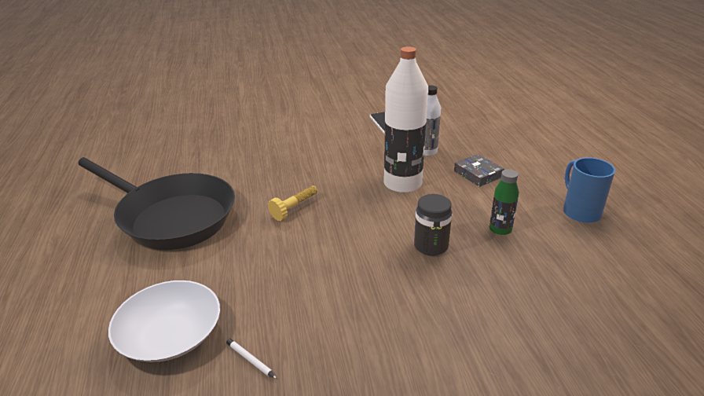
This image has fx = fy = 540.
Input: how far the pen @ column 250, row 357 from the bowl @ column 164, row 320
Answer in mm. Tell me briefly.
Output: Estimated: 176 millimetres.
Input: Report the depth value at the bottle @ column 405, row 125. Answer in mm. Tell me briefly.
Output: Roughly 1120 millimetres.
Input: Which is at less depth: the bowl @ column 164, row 320 or the point at column 192, row 224? Tell me briefly.
Output: The nearer one is the bowl @ column 164, row 320.
Input: What is the distance between the camera and the pen @ column 250, row 357? Answer in mm. Tell me briefly.
Output: Close to 821 millimetres.
Input: The point at column 605, row 88 or the point at column 152, row 262, farther from camera? Tell me briefly.
Output: The farther one is the point at column 605, row 88.
Input: Judging by depth only, is the point at column 214, row 250 nearer to the viewer than the point at column 382, row 122? (yes/no)
Output: Yes
Input: Which is closest to the camera between the point at column 187, row 232 and the point at column 339, row 14? Tell me briefly.
Output: The closer one is the point at column 187, row 232.
